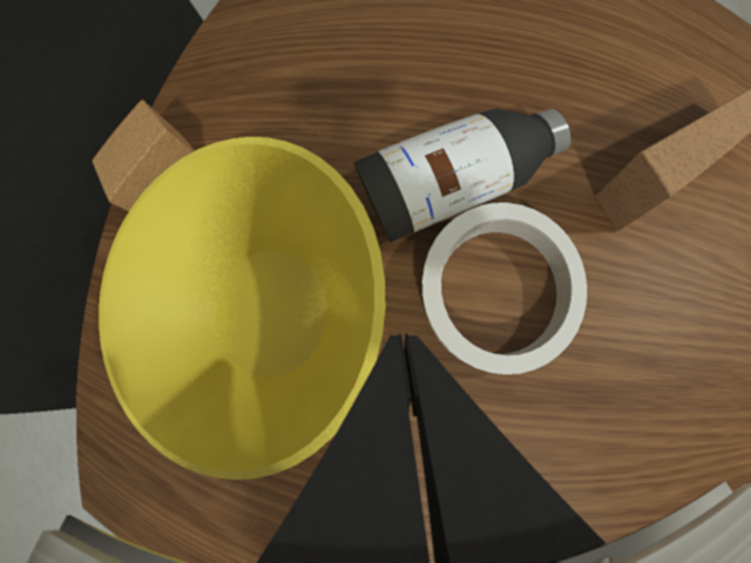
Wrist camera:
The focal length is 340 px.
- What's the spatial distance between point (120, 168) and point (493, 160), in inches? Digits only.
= 10.1
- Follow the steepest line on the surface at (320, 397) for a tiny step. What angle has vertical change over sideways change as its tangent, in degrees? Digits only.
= 60
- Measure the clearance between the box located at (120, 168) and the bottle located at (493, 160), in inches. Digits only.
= 5.4
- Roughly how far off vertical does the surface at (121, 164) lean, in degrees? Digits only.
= 90
